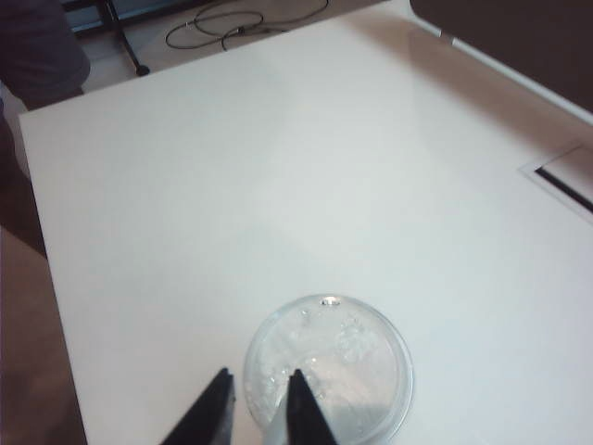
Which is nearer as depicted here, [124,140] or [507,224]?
[507,224]

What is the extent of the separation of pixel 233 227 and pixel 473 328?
27.9 cm

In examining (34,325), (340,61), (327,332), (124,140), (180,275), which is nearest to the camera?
(327,332)

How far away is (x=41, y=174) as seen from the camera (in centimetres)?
58.3

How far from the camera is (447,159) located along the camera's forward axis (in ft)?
1.833

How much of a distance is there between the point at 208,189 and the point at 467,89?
43.0 centimetres

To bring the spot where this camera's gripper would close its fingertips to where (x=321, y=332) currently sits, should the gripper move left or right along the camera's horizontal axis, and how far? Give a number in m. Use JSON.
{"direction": "right", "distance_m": 0.021}

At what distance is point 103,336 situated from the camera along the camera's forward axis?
417mm

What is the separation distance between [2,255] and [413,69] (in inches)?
60.27

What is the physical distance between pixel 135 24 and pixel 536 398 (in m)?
2.905

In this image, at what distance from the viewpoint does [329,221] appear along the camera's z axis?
0.500m

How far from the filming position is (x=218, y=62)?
0.760 metres

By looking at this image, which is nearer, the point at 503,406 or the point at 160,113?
the point at 503,406

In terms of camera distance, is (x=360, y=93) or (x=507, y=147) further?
(x=360, y=93)

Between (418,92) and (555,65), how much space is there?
188 mm

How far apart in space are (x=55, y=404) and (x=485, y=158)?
4.053 ft

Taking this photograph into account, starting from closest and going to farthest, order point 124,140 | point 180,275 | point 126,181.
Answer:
1. point 180,275
2. point 126,181
3. point 124,140

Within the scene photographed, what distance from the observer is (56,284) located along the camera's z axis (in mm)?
461

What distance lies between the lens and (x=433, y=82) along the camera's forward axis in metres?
0.682

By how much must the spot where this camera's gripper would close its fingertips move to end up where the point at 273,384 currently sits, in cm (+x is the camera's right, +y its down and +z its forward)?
(-0.6, 5.2, 13.6)

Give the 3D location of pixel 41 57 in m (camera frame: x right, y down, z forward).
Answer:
(-0.541, -0.341, 0.877)

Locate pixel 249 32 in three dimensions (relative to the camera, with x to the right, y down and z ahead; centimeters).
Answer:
(-30.5, -110.1, 247.6)

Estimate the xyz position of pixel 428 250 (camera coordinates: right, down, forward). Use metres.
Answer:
(0.139, 0.033, 0.464)

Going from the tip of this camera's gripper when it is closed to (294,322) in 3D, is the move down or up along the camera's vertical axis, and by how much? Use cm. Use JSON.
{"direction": "down", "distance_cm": 2.4}

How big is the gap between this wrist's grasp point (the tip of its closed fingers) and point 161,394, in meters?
0.325

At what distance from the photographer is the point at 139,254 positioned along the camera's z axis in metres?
0.482

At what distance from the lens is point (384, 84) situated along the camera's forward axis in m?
0.683
